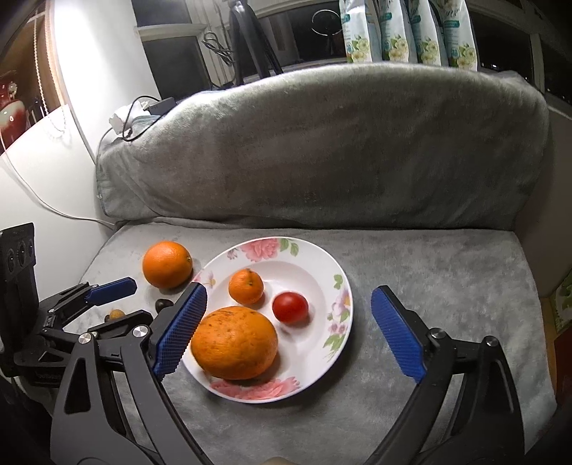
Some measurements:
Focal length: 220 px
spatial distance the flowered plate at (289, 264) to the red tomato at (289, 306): 62 mm.
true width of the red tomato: 32 mm.
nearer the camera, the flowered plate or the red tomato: The red tomato.
